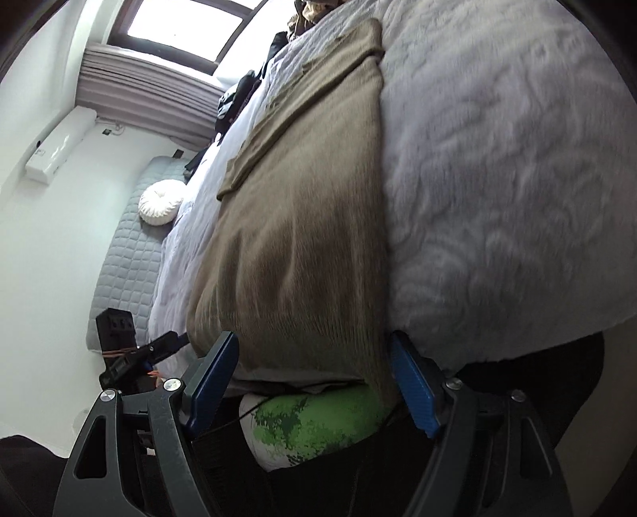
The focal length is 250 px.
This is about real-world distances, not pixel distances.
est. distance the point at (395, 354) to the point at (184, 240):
815 millimeters
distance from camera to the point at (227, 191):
447 millimeters
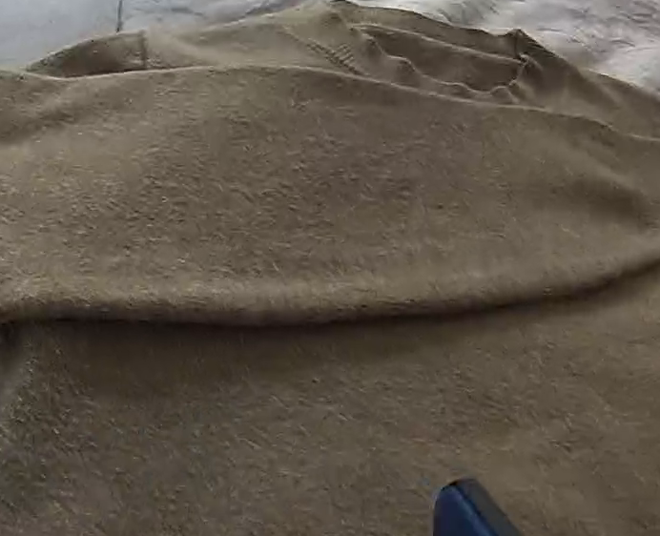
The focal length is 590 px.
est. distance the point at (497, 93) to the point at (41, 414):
287 millimeters
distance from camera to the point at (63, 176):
206 millimeters
